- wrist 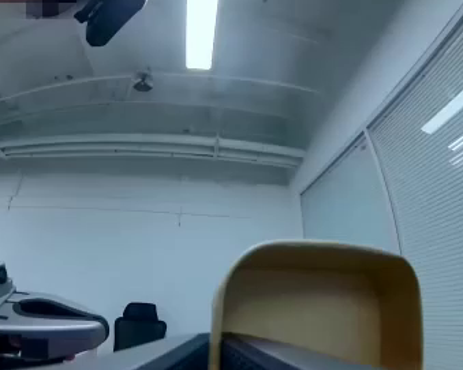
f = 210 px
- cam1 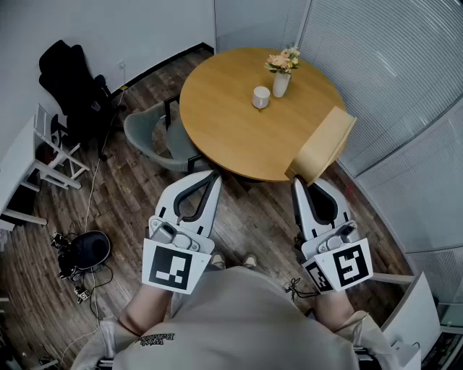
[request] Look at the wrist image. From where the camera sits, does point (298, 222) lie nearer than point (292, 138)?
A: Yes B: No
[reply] A: Yes
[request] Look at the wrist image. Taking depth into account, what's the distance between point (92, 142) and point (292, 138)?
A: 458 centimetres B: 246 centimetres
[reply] B: 246 centimetres
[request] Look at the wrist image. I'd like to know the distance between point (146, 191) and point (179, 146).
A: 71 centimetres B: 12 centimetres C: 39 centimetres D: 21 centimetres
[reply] A: 71 centimetres
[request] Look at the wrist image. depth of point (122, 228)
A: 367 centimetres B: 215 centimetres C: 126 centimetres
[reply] B: 215 centimetres
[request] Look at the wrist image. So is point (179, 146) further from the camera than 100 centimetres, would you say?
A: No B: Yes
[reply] B: Yes
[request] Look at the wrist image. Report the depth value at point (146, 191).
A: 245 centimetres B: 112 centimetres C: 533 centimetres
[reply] A: 245 centimetres
